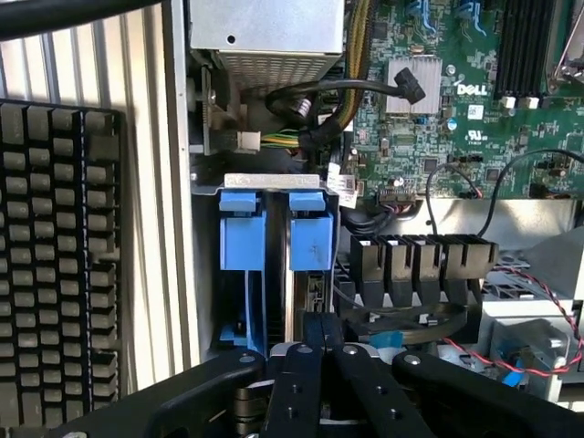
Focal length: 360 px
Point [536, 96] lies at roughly 0.298 m from the camera.
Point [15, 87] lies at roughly 0.293 m from the camera.
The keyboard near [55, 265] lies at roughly 0.295 m from the camera.
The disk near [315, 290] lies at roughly 0.187 m from the camera.
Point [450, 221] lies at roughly 0.338 m from the camera.
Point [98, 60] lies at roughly 0.293 m from the camera.
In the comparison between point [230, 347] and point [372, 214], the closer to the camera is point [230, 347].
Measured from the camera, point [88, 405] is 0.321 m away.
